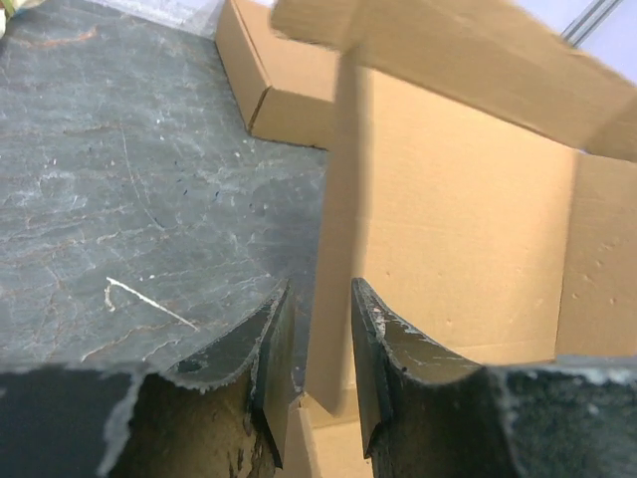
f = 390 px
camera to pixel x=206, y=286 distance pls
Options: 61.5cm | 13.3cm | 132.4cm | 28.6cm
28.6cm
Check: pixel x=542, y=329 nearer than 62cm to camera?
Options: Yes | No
Yes
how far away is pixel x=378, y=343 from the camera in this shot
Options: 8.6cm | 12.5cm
8.6cm
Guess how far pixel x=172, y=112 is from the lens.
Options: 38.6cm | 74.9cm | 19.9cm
38.6cm
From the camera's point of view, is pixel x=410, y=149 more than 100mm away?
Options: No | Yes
Yes
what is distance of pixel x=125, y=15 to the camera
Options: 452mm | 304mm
452mm
